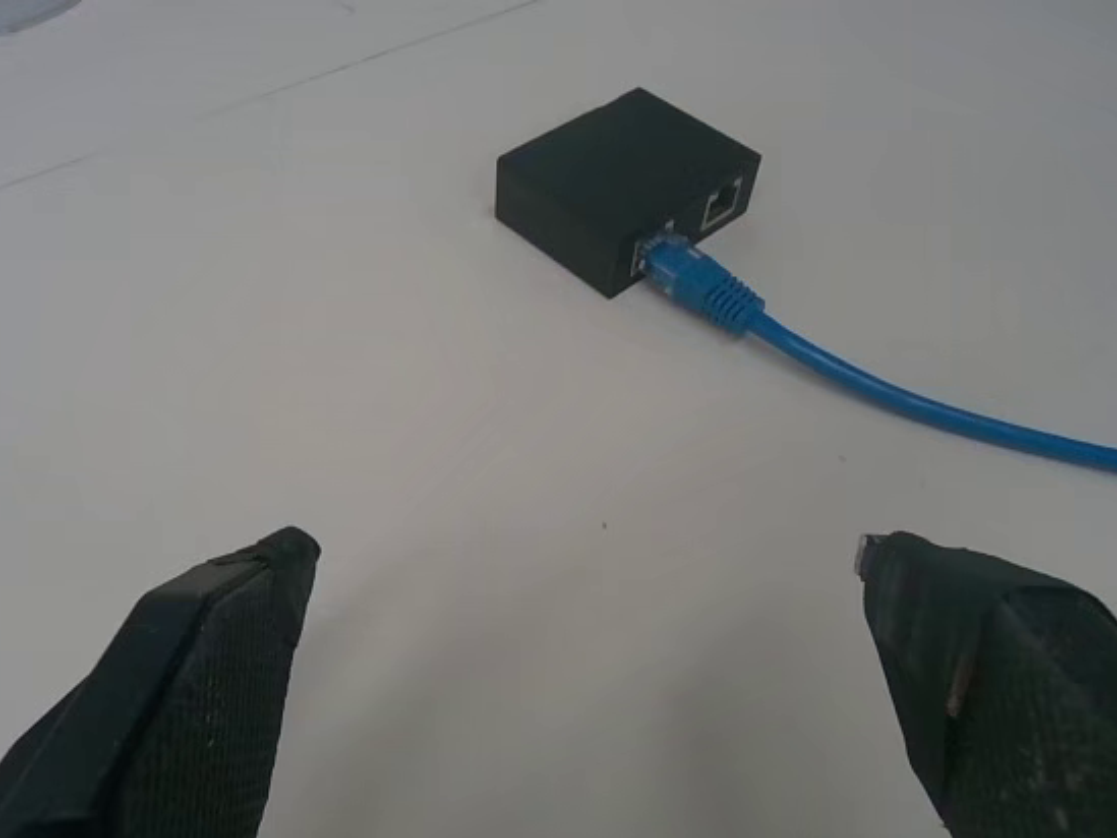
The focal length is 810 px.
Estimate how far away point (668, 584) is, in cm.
15.2
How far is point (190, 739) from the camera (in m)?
0.07
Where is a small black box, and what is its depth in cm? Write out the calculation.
Pixel: (631, 171)
Edges: (531, 243), (709, 128)
Apparent size = √((709 - 531)² + (243 - 128)²) = 212 px
Physical size ≈ 5.8 cm
Depth = focal length · physical size / apparent size = 810 · 5.8 / 212 = 22.2 cm
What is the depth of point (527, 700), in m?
0.14
